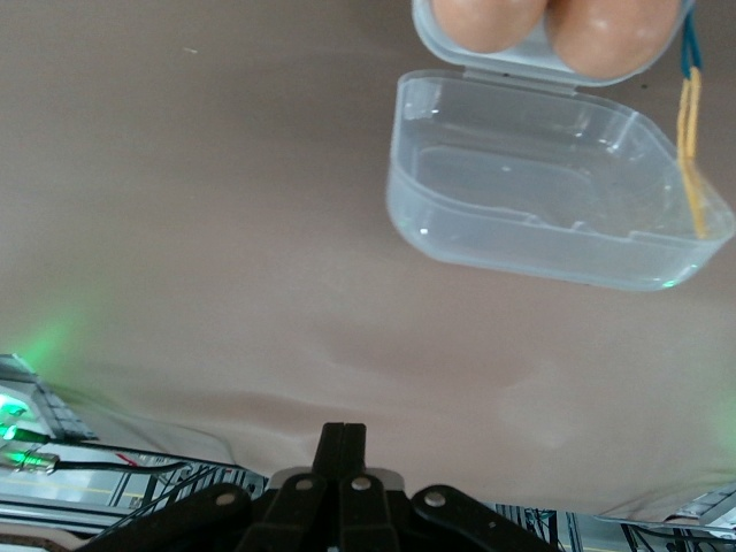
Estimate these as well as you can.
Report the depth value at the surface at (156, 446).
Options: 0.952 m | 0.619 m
0.619 m
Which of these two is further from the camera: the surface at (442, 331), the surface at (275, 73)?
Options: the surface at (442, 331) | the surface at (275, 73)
the surface at (442, 331)
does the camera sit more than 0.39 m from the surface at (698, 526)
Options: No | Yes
Yes
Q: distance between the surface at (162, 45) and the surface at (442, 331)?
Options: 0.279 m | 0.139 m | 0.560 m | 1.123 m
0.279 m
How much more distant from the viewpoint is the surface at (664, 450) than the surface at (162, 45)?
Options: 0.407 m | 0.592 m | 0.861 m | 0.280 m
0.280 m
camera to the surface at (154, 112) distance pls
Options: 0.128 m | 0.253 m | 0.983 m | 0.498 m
0.253 m
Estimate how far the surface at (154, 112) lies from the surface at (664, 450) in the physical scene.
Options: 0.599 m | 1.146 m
0.599 m
